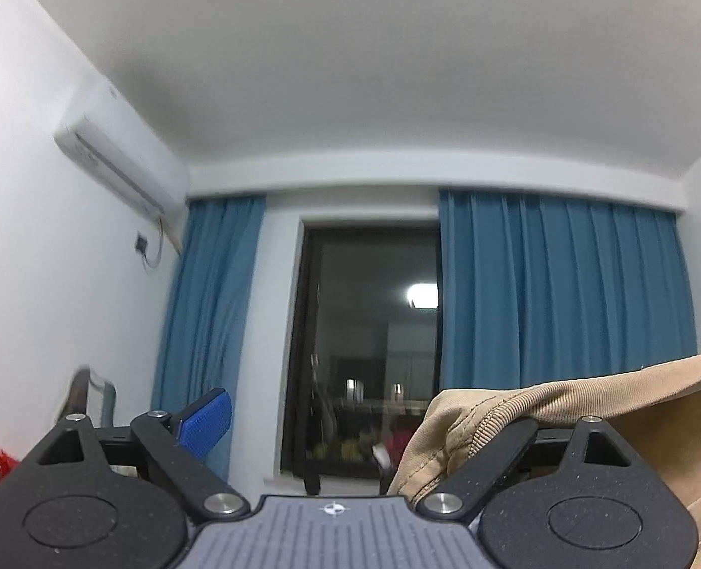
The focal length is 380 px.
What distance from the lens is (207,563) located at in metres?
0.043

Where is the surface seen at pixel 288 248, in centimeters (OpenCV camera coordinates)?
(-36.4, -21.3, 219.2)

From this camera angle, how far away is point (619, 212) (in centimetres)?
188.6

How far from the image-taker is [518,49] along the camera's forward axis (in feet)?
4.159

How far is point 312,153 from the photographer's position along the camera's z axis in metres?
2.077

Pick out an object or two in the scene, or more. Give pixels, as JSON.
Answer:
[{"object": "tan garment", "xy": [583, 407]}]

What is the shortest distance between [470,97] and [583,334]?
1.320 metres

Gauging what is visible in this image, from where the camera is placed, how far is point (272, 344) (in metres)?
2.034

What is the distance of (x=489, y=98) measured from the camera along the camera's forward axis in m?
1.576

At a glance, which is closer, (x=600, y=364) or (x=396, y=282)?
(x=600, y=364)

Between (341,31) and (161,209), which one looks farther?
(161,209)

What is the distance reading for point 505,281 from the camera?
72.27 inches

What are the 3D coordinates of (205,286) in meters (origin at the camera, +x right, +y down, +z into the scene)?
(-0.838, 0.004, 2.076)

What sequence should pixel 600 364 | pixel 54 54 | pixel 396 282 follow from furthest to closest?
1. pixel 396 282
2. pixel 600 364
3. pixel 54 54

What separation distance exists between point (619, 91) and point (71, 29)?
258.7 cm

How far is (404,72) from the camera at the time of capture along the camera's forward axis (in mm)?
1485

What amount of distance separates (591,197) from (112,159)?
257.2 centimetres

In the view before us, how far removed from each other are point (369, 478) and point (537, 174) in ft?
6.226
